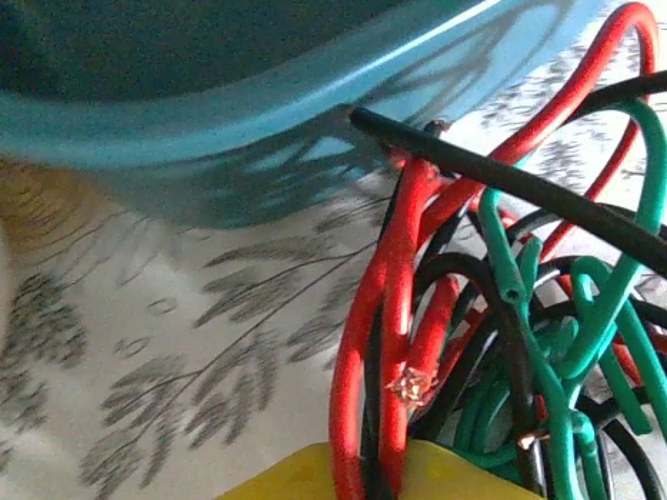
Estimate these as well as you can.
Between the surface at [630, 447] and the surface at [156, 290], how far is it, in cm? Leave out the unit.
10.5

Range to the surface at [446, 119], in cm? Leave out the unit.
12.8

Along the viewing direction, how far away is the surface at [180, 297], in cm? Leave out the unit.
12.5

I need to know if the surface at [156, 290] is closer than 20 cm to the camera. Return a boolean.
True

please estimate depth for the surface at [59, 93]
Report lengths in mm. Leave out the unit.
138

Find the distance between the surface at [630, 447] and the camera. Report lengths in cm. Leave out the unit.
10.4

